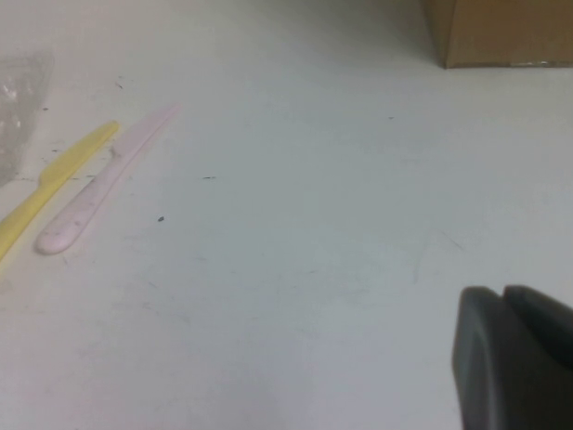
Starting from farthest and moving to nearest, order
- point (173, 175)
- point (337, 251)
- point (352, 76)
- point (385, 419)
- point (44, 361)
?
point (352, 76)
point (173, 175)
point (337, 251)
point (44, 361)
point (385, 419)

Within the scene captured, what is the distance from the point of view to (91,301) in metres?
0.296

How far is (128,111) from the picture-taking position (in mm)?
436

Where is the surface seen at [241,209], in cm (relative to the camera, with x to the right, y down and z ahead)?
(-2.7, -0.3, 34.3)

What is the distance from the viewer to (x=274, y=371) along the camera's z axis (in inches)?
9.95

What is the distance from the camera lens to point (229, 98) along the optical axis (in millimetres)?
438

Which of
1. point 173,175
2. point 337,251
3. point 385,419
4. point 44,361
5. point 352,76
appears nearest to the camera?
point 385,419

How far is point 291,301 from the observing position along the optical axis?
0.937ft

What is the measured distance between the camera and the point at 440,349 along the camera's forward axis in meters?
0.254

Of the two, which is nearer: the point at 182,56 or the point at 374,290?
the point at 374,290

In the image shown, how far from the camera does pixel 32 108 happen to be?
0.445 metres

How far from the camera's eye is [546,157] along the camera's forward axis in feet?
1.180

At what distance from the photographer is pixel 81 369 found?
0.264 metres

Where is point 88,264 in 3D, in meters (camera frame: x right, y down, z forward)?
(-0.111, 0.028, 0.317)

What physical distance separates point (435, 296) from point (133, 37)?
15.09 inches

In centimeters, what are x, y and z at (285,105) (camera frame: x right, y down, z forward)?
(-0.1, -8.3, 42.6)

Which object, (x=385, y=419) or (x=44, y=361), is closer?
(x=385, y=419)

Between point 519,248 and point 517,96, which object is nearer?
point 519,248

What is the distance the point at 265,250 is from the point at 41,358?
0.410 feet

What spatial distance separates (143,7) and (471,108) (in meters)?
0.340

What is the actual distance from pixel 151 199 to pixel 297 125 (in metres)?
0.118

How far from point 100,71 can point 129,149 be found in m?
0.124

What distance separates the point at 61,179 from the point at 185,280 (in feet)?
0.443
